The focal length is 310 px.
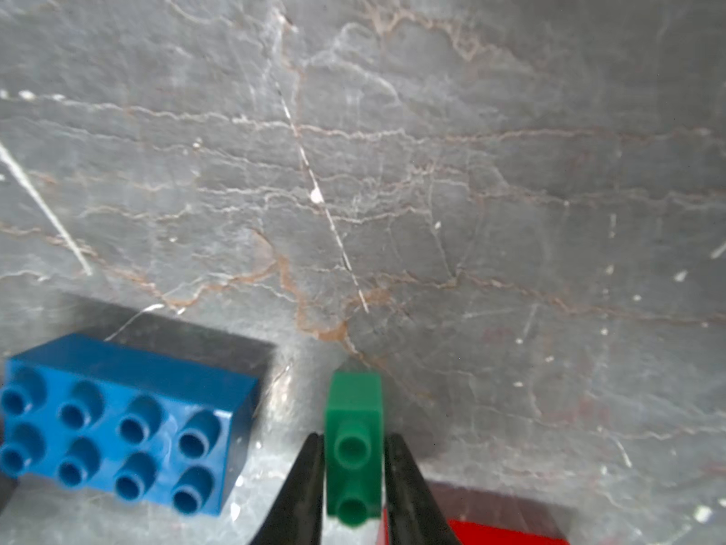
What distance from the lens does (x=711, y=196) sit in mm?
82

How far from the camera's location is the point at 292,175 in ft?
0.277

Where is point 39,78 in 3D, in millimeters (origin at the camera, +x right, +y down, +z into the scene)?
(-89, -50, 83)

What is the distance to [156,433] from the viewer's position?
81mm

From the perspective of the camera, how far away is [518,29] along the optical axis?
7.7cm

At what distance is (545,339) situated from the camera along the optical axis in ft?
0.293

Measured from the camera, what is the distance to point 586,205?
83 millimetres

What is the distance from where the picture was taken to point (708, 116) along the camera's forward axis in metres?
0.079

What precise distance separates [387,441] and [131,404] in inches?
2.78

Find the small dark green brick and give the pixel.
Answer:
[354,400]

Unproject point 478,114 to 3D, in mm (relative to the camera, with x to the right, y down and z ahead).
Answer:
(30, -39, 81)

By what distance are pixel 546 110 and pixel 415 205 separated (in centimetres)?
4.0

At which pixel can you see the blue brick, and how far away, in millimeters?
(122,415), 77 millimeters

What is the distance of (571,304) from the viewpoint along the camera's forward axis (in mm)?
88

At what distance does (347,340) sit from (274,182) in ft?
0.156

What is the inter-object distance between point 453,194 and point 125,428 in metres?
0.105
